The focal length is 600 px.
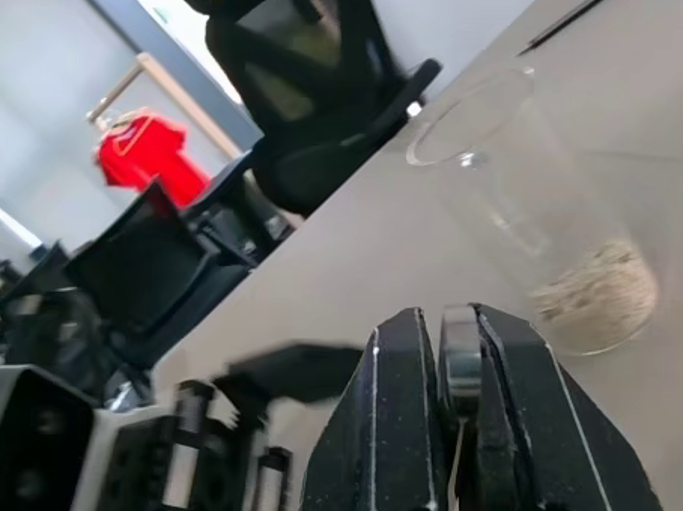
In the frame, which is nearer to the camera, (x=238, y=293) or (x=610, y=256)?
(x=610, y=256)

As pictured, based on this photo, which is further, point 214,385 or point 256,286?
point 256,286

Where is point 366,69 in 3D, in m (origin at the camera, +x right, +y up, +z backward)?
(0.047, 0.339, -1.084)

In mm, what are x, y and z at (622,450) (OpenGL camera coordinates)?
(30, -21, -62)

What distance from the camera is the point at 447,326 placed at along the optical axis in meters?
0.079

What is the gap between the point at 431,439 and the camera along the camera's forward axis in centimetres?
6.3

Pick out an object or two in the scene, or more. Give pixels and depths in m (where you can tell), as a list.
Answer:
- oatmeal (593, 301): 0.247 m
- black office chair (307, 54)

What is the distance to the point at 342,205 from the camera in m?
0.674

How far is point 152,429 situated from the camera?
0.197 meters

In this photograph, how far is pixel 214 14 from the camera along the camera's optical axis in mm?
1170

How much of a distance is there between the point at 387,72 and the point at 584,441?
106.8 cm

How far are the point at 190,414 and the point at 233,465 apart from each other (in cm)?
2.4

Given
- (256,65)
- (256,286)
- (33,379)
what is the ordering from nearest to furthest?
(33,379) → (256,286) → (256,65)

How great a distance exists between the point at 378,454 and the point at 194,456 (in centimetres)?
15.6

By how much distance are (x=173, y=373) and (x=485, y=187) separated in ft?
1.641

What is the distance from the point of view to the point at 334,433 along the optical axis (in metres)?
0.069

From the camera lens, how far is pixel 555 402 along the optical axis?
67 millimetres

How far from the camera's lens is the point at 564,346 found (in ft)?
0.892
